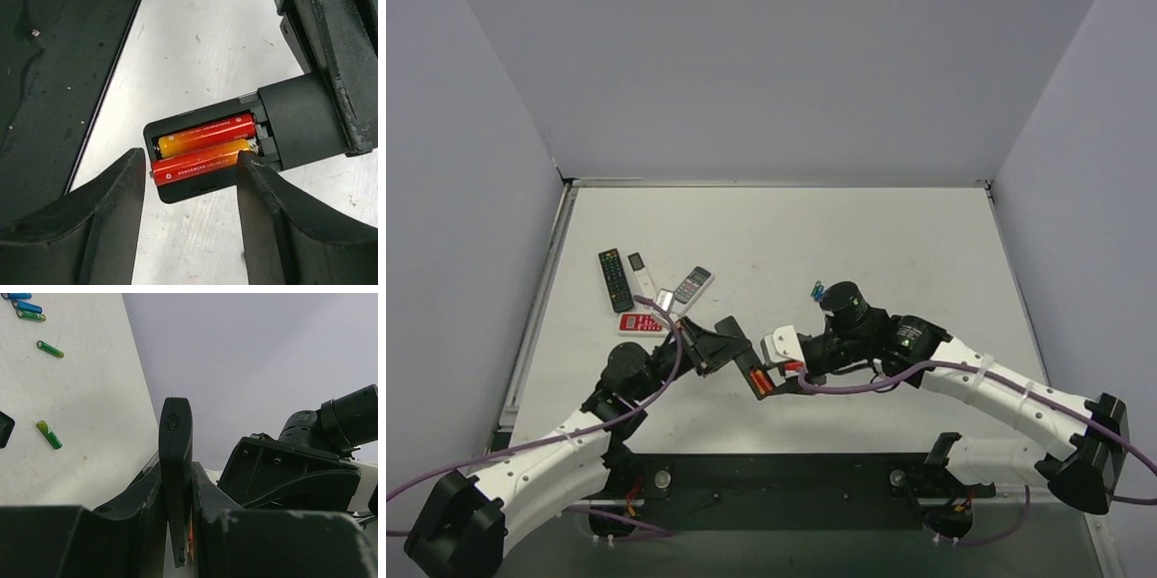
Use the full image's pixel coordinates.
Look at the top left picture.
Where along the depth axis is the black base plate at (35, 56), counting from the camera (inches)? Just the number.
13.8

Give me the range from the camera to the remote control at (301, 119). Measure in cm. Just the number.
16.1

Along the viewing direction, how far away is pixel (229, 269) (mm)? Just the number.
355

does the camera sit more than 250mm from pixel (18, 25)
yes

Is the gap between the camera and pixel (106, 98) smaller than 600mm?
yes

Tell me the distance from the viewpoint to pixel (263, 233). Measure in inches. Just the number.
3.6

